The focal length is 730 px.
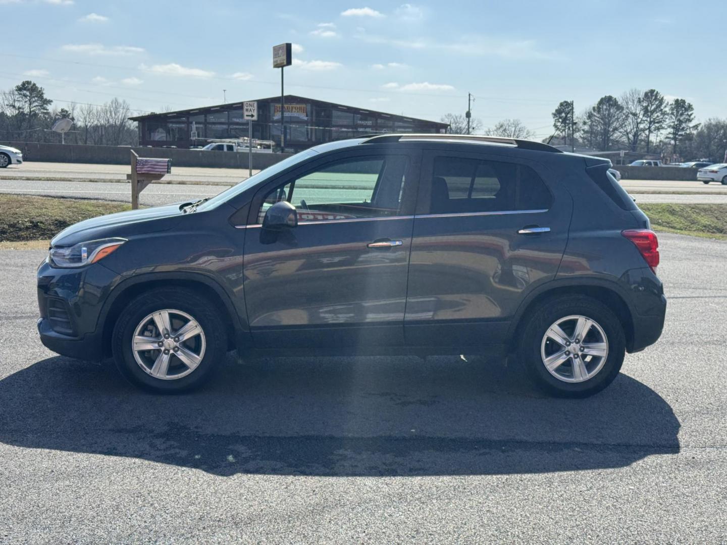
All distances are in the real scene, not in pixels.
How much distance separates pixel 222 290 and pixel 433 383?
1851 millimetres

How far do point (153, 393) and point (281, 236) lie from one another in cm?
148

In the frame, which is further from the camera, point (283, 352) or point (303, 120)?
point (303, 120)

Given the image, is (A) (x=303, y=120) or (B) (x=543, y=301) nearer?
(B) (x=543, y=301)

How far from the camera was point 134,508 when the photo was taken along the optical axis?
11.9 ft

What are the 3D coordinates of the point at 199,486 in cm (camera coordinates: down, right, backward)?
(114, -88, -390)

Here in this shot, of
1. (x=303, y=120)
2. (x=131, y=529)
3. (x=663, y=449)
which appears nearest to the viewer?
(x=131, y=529)

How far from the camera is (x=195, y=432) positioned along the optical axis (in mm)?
4664

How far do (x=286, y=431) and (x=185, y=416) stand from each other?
735mm

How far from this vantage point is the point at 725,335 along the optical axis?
7504 millimetres

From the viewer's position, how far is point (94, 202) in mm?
15812

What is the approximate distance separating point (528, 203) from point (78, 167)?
103ft

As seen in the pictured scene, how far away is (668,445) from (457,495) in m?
1.65

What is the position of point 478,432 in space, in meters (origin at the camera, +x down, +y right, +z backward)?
(1.06, 0.76, -4.82)

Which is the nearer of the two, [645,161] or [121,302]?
[121,302]

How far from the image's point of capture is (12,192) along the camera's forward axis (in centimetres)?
1800

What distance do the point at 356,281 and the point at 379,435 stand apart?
1.12 metres

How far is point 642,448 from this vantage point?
4602 mm

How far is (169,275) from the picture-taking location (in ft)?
16.9

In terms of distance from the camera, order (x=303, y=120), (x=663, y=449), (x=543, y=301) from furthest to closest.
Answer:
(x=303, y=120)
(x=543, y=301)
(x=663, y=449)

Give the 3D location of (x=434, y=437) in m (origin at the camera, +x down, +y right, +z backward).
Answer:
(1.06, 0.46, -4.71)

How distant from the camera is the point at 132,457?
4246 millimetres

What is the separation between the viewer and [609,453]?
4520mm
